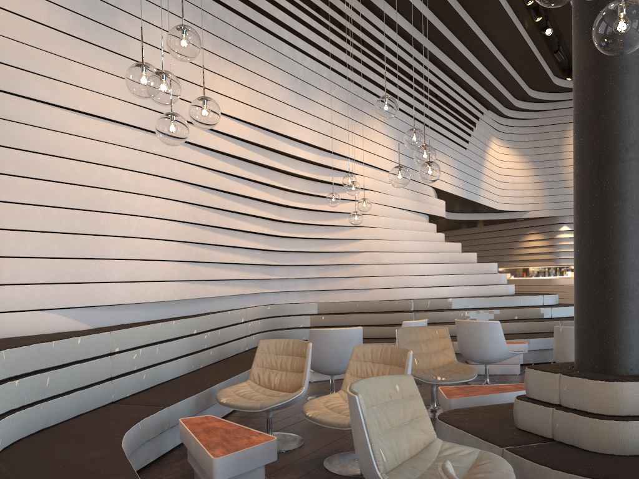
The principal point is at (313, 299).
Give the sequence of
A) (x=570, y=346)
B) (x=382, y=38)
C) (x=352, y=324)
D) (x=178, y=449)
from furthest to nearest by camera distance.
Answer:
(x=382, y=38)
(x=352, y=324)
(x=570, y=346)
(x=178, y=449)

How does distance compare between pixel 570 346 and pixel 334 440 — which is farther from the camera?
pixel 570 346

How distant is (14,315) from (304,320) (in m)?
4.57

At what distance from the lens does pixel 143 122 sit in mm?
4536

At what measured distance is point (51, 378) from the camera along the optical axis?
338 centimetres

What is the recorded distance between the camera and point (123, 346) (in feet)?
13.7

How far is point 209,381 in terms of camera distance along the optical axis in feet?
15.8

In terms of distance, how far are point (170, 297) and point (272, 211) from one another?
2.14 metres

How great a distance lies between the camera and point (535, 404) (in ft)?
10.0

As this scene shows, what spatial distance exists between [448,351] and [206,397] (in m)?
2.32

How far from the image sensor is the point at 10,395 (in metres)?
3.03

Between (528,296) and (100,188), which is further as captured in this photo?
(528,296)

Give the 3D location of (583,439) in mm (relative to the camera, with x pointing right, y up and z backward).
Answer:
(1354, -704, -2758)

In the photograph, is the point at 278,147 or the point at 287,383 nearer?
the point at 287,383

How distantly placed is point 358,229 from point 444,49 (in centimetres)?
460

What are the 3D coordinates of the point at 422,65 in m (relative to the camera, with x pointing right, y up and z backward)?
(1.97, 4.22, -9.92)

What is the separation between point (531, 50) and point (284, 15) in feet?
23.4

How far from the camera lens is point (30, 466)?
2.67m

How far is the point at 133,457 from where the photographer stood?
358 cm

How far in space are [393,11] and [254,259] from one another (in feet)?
15.8

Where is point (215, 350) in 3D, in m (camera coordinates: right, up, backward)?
(-1.04, -0.54, -5.85)

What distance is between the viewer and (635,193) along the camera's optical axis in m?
2.82

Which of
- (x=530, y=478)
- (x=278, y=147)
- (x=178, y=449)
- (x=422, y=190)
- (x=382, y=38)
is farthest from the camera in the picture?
(x=422, y=190)
